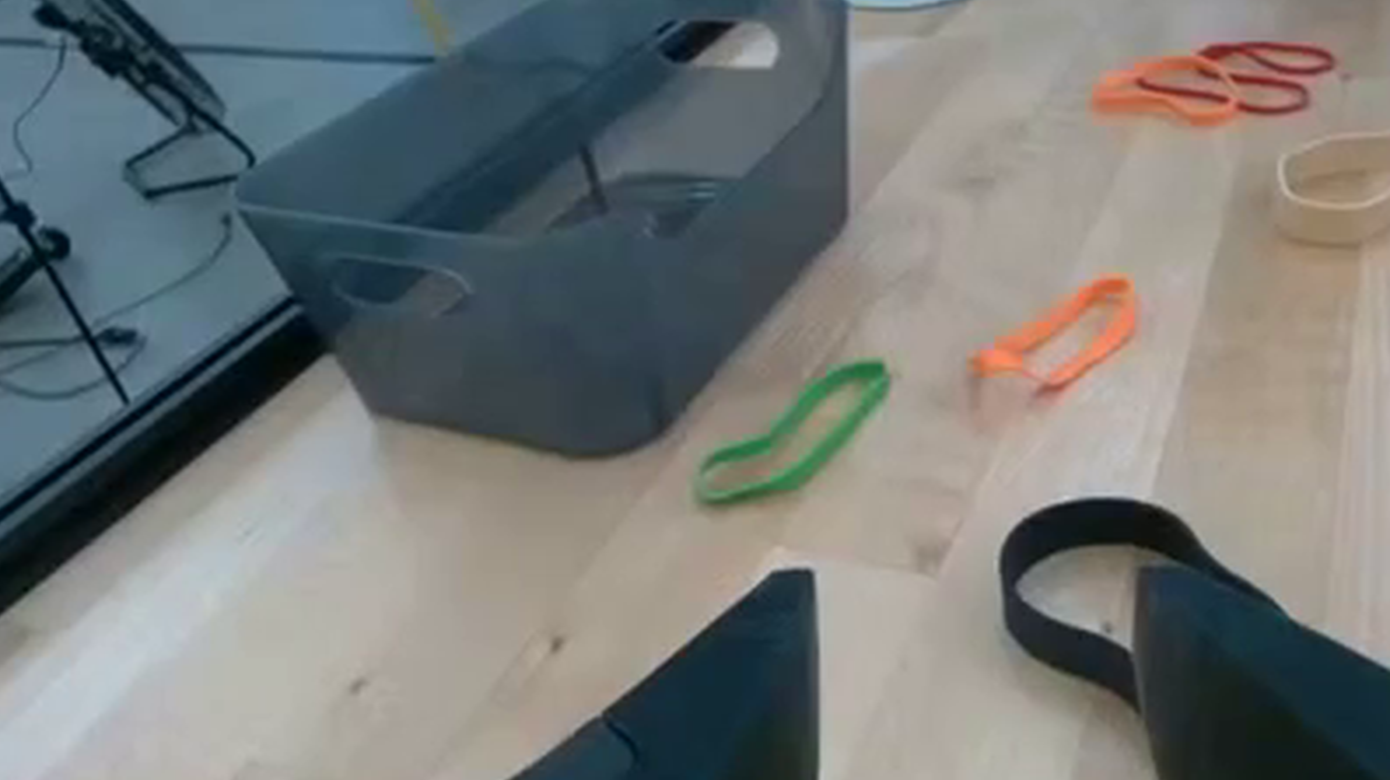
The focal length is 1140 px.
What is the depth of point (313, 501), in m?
0.35
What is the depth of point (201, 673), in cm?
29.4
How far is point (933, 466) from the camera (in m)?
0.33
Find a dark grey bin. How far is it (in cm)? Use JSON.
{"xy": [530, 316], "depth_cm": 31.6}
